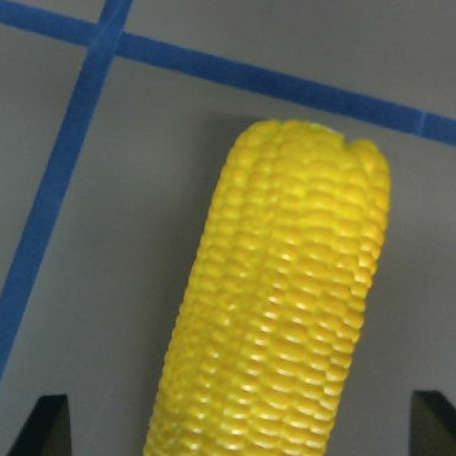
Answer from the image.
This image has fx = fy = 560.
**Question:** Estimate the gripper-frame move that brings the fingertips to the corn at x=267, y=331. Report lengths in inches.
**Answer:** Right: 0.3 inches, up: 1.1 inches, back: 0.6 inches

